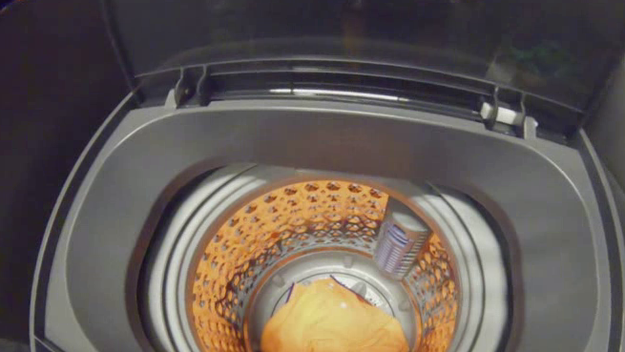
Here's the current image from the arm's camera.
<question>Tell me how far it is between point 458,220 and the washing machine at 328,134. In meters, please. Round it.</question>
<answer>0.12 meters</answer>
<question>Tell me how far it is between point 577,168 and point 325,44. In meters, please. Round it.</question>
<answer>0.19 meters</answer>
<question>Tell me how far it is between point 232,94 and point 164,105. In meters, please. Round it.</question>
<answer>0.05 meters</answer>
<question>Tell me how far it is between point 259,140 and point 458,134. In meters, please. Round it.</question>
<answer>0.13 meters</answer>
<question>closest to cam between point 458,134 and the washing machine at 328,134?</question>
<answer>Point 458,134</answer>
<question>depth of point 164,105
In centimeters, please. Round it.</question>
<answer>21 centimeters</answer>
